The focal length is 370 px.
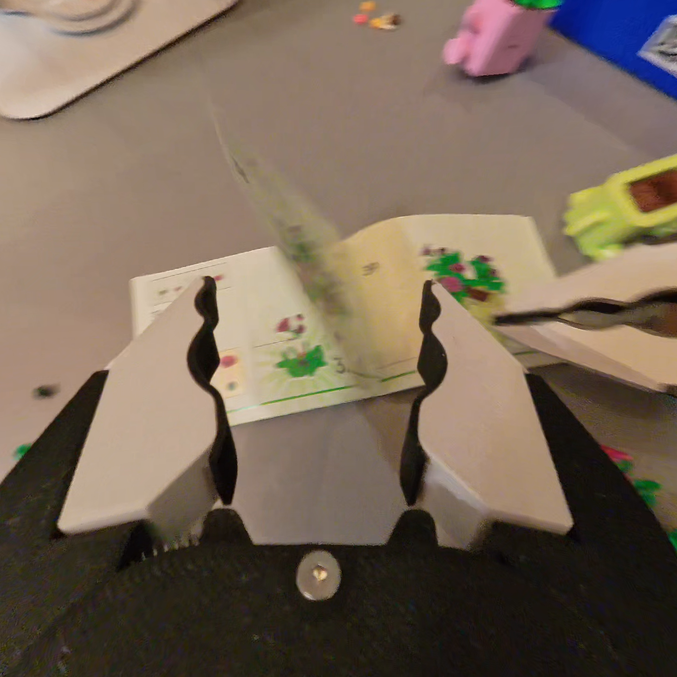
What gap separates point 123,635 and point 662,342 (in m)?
0.186

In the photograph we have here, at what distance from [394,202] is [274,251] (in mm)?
95

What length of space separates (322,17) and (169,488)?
0.388 m

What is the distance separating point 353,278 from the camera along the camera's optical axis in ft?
0.708

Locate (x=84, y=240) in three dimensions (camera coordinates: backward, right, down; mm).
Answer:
(-239, -169, -66)

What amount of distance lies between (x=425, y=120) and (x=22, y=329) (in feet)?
1.027

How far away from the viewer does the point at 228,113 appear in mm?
274

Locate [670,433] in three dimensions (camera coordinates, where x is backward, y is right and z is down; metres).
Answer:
(-0.227, 0.191, 0.054)

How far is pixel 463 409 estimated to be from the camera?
0.082 metres

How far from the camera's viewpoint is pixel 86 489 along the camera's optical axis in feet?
0.210

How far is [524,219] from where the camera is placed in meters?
0.262

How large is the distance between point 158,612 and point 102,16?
41.5cm

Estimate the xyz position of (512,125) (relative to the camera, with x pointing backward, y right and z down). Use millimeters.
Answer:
(-285, 134, -166)

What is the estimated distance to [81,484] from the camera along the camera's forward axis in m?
0.065

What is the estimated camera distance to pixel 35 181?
0.249 meters

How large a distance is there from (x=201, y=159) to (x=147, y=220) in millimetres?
60

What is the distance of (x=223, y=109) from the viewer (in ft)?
0.901

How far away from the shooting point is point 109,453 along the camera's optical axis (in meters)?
0.070
